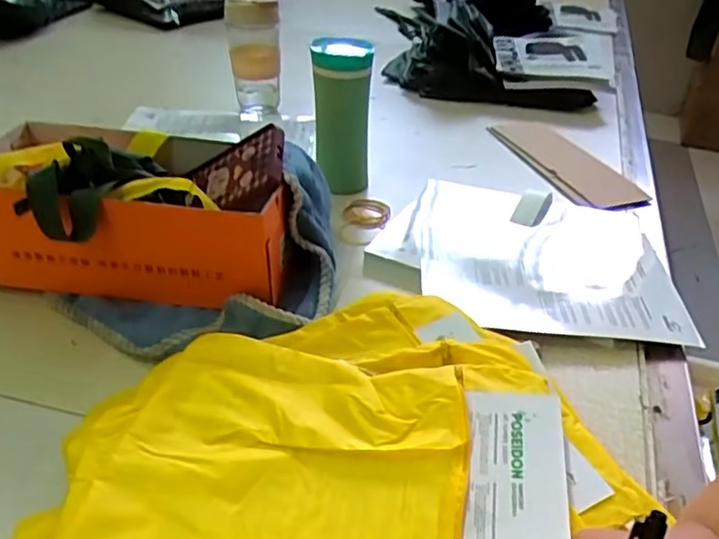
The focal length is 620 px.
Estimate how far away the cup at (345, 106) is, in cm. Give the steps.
Edges: (341, 37), (341, 195)
Real size ≈ 20.0 cm
Size in pixels = 195 - 37 = 158 px
Depth = focal length × real size / size in pixels = 620 × 20.0 / 158 = 78.5 cm
